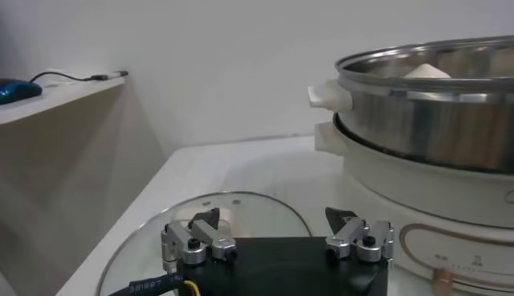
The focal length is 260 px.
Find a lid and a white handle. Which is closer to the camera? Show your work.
Lid: pixel (255, 215), depth ~ 41.5 cm
White handle: pixel (329, 96), depth ~ 29.1 cm
Comparison: 29.1 < 41.5
Closer to the camera: white handle
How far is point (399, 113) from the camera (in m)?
0.231
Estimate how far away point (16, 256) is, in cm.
93.3
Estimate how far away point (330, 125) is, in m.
0.363
